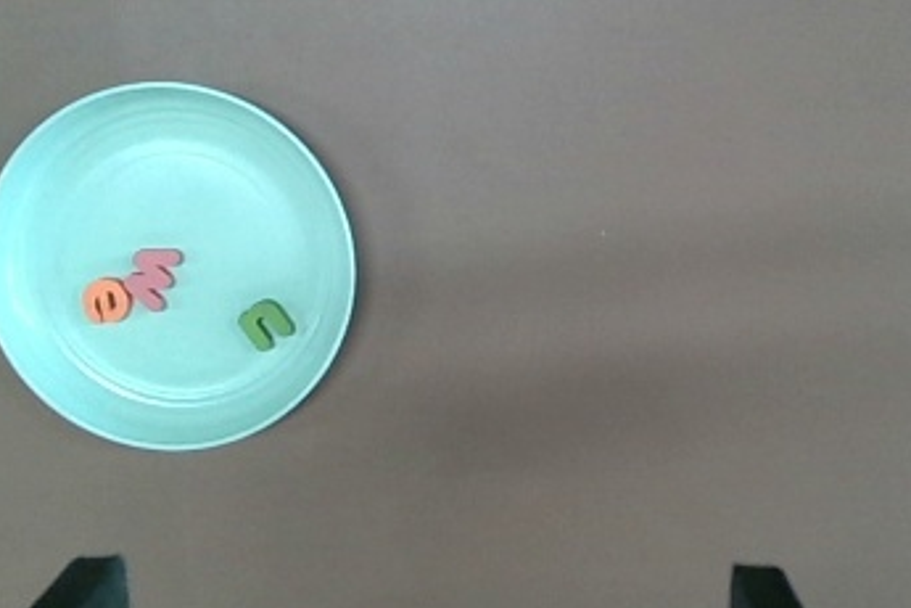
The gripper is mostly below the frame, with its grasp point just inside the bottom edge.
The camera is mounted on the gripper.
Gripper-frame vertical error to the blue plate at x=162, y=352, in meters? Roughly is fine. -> 0.06 down
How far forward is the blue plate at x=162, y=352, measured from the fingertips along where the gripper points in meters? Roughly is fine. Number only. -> 0.40
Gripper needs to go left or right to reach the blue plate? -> left
